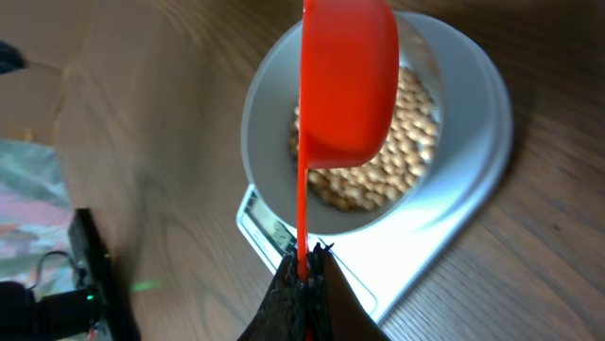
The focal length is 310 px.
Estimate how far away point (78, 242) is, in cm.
53.4
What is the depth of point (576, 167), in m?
0.162
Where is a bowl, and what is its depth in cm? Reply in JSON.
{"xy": [271, 98], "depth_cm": 20.1}
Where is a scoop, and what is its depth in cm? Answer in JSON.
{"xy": [350, 53], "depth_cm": 8.7}
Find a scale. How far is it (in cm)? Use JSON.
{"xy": [402, 242], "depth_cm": 19.1}
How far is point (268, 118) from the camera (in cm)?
20.4
